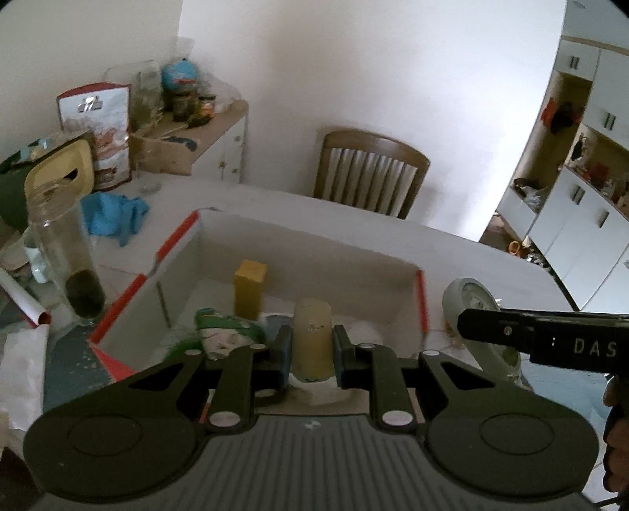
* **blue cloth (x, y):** x=114, y=216
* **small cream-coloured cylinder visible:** true
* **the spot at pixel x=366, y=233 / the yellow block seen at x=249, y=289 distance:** 309 mm
